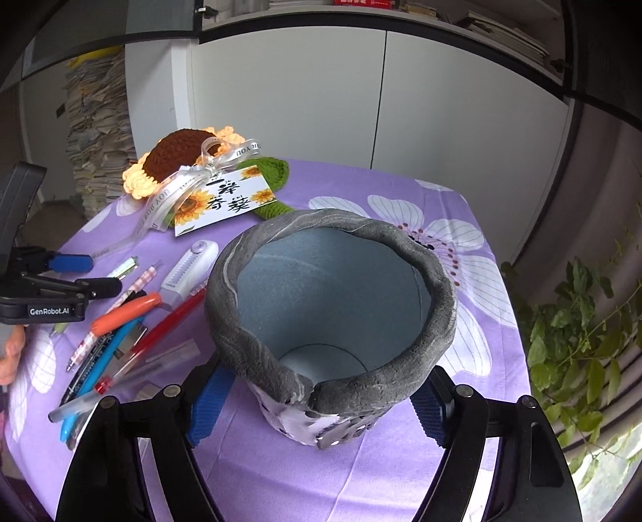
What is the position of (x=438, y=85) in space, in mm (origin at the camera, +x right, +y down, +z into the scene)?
(278, -439, 400)

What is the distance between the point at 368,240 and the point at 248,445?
0.409 ft

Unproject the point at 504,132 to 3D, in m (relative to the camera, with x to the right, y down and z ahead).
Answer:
(0.469, -0.360, 0.417)

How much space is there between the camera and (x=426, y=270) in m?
0.078

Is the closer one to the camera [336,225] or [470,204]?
[336,225]

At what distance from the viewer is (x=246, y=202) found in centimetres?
24.3

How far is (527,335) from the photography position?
303mm

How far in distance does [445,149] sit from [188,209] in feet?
1.923

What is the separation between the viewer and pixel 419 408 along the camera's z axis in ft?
0.283

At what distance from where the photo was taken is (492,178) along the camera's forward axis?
513mm

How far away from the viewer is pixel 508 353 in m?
0.155

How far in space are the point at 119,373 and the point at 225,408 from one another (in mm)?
77

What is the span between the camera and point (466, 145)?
480mm

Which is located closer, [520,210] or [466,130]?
[466,130]

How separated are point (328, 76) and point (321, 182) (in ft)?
1.143

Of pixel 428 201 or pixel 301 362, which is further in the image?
pixel 428 201

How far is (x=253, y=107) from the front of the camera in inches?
21.11

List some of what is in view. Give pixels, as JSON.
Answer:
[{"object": "empty grey pen holder", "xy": [333, 305]}]
